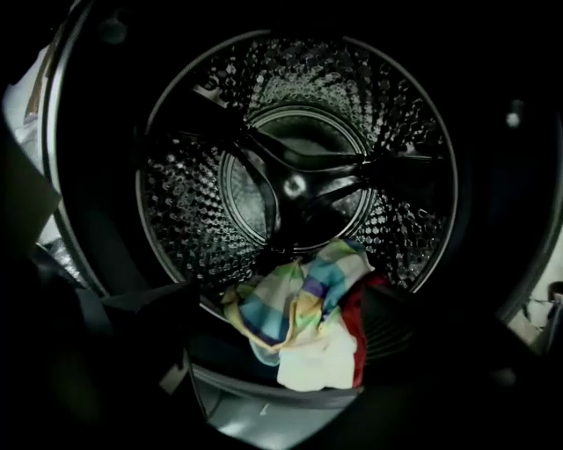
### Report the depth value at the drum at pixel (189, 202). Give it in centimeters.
30.5

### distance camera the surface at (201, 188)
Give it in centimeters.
34.2

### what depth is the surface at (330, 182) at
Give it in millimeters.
390

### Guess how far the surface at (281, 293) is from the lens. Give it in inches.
6.5

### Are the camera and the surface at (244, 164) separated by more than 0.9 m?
no

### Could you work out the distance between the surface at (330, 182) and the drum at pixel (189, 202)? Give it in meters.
0.406

